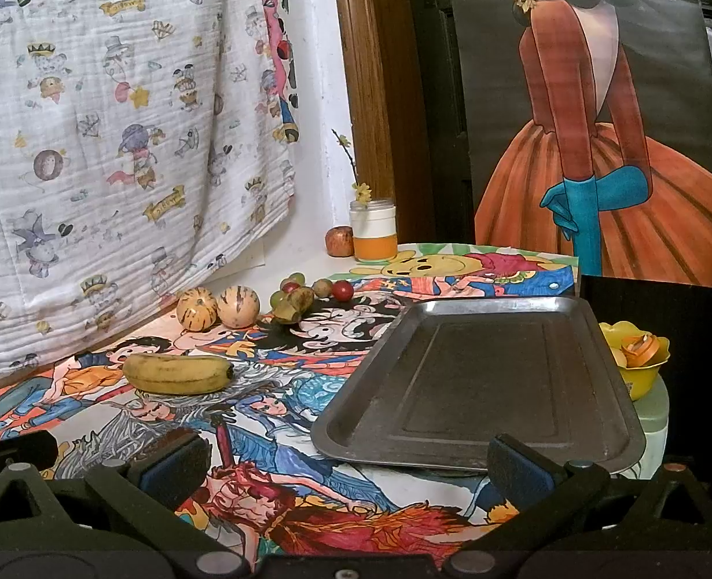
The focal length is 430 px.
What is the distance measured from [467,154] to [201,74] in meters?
0.618

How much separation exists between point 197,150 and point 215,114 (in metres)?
0.089

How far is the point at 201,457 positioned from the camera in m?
0.109

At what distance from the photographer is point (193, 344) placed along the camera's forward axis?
46.3 cm

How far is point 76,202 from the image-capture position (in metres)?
0.403

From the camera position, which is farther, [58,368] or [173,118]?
[173,118]

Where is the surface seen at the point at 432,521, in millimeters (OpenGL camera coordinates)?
(39, -114, -192)

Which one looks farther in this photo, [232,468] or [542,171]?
[542,171]

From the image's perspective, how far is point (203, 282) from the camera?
609mm

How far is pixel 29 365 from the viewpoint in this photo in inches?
14.50

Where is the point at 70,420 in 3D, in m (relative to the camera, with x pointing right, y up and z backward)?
(-0.243, -0.105, -0.298)

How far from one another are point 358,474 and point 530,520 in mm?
190

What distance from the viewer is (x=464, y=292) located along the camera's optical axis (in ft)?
1.706

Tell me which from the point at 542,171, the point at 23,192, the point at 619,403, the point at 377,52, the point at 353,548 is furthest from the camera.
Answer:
the point at 542,171

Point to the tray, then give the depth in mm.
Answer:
[481, 381], 321 mm

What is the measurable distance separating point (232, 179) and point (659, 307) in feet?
2.980

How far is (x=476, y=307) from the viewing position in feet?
1.540

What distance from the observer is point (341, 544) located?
0.183 meters
